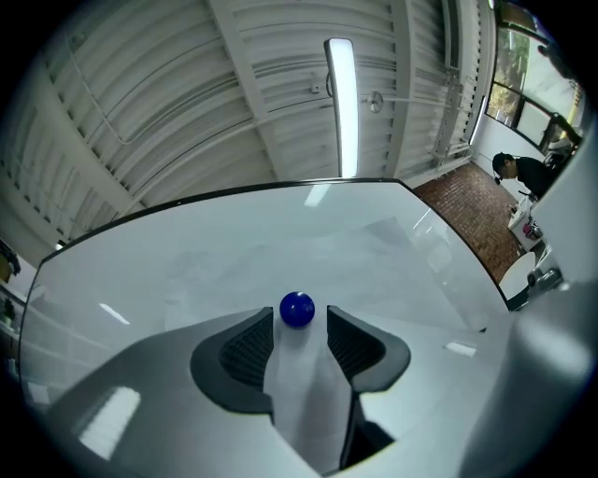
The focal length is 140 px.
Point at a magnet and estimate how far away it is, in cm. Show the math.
Location: (297, 309)
Opposite edges: (296, 291), (296, 329)
Apparent size = 329 - 291 = 38 px
True size ~ 3.0 cm
Depth = focal length * true size / apparent size = 140 * 3.0 / 38 = 11.1 cm
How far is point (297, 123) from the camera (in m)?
1.11
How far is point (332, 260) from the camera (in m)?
0.15
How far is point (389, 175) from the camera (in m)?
1.97
